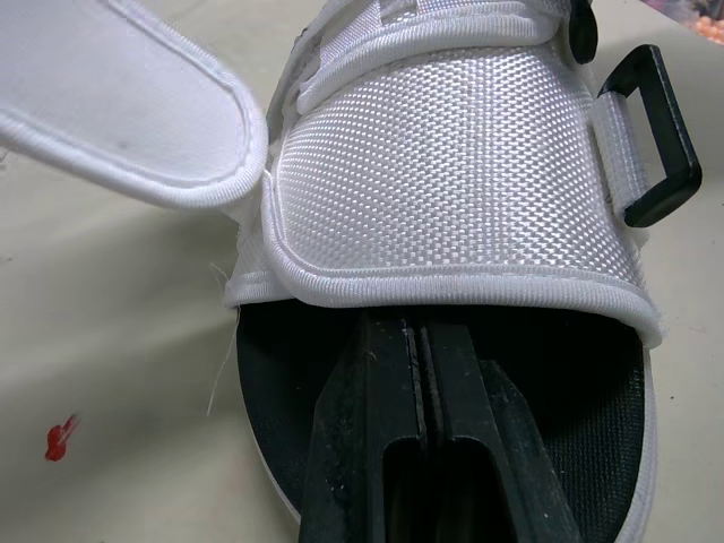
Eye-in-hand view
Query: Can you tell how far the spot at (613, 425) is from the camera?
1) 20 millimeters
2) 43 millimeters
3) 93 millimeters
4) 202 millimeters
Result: 3)
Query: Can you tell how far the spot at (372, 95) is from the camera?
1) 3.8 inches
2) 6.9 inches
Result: 1)
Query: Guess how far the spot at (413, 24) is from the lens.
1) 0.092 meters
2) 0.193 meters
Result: 1)
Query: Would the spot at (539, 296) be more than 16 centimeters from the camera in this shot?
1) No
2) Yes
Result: 1)
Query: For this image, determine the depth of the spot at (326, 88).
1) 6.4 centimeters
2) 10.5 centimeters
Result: 2)
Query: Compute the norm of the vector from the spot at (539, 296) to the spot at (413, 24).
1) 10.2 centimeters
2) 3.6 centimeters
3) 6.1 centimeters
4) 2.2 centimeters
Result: 3)
